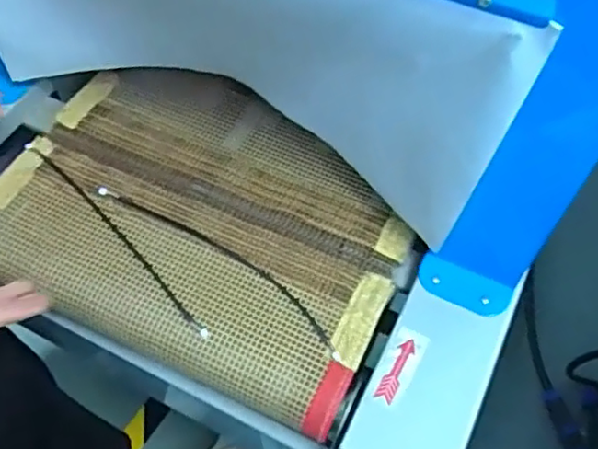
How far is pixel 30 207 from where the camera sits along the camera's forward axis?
0.597 meters

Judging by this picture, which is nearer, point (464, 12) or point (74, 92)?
point (464, 12)

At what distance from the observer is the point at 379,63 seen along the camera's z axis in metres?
0.452

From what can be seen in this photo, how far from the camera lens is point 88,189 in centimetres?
60.2

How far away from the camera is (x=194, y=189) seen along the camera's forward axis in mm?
610

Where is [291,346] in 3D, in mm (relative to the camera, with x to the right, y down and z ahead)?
(-7, 102, 521)

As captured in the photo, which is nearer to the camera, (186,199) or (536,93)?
(536,93)

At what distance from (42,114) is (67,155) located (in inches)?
3.43

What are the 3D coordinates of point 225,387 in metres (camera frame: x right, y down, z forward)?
(-0.062, 0.137, 0.523)

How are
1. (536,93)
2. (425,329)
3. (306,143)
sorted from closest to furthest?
(536,93) → (425,329) → (306,143)

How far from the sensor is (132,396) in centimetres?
104.8

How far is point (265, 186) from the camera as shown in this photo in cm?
60.8

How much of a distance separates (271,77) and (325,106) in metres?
0.055

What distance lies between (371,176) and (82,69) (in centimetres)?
31.9

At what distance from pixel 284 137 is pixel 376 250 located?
161 mm

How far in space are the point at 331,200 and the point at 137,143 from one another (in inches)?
8.33

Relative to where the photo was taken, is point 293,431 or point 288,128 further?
point 288,128

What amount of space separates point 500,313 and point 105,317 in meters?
0.341

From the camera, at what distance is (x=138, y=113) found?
2.189 feet

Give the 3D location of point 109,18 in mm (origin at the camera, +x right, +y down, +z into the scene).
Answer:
(-172, -186, 564)

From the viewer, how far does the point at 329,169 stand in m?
0.617

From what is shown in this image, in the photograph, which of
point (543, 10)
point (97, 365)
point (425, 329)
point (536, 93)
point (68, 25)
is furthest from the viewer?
point (97, 365)

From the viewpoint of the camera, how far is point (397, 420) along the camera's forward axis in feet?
1.570
